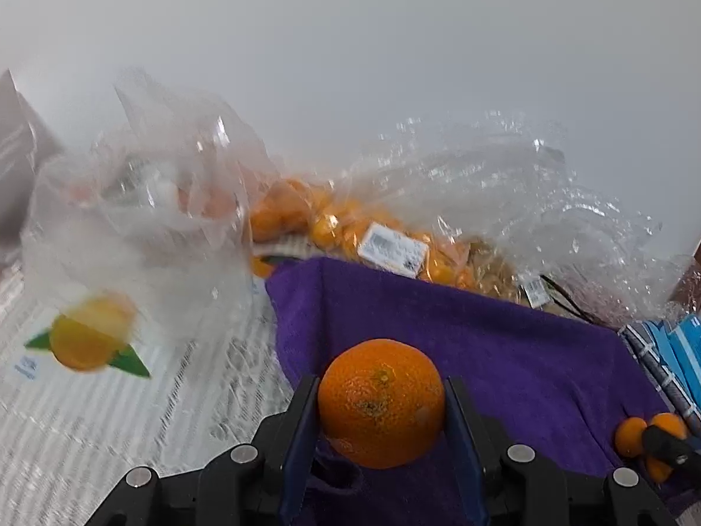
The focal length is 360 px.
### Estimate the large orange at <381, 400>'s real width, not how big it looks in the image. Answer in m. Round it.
0.04

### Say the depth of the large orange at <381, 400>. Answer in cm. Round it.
10

